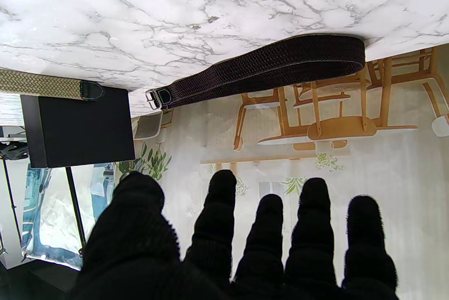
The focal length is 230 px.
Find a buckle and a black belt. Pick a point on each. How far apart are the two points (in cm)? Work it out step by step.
Buckle: pixel (157, 95), depth ≈ 47.6 cm
Black belt: pixel (310, 57), depth ≈ 28.9 cm
Difference in the image plane ≈ 27.5 cm
Depth difference = 47.6 − 28.9 = 18.7 cm
Distance = √(difference in the image plane² + depth difference²) = √(27.5² + 18.7²) = 33.3 cm
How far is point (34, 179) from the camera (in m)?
1.969
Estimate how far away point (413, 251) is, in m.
0.559
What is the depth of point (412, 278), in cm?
55.8
